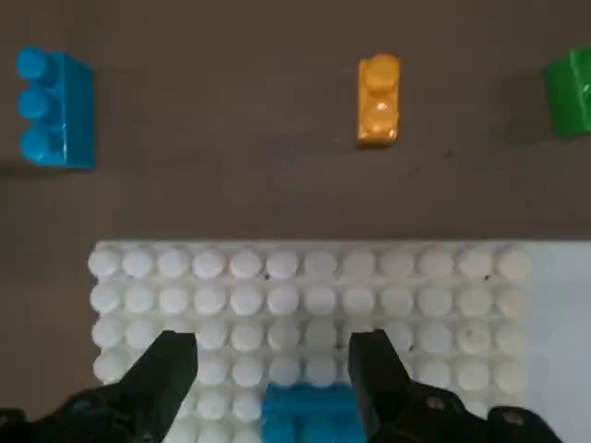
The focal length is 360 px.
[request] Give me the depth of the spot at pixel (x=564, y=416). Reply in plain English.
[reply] It's about 310mm away.
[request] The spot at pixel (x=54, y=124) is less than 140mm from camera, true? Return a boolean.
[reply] false
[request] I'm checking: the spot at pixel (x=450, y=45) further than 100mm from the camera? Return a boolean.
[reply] true
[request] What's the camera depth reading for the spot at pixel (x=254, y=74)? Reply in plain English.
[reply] Estimated at 326mm.
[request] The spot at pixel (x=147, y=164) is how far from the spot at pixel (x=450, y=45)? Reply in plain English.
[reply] About 296mm.
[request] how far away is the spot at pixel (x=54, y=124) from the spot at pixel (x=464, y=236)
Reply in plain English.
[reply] Just about 368mm.
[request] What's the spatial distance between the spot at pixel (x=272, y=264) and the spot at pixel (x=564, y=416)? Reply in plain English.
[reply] Around 288mm, point to point.
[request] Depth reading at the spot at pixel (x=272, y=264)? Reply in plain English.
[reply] Looks like 297mm.
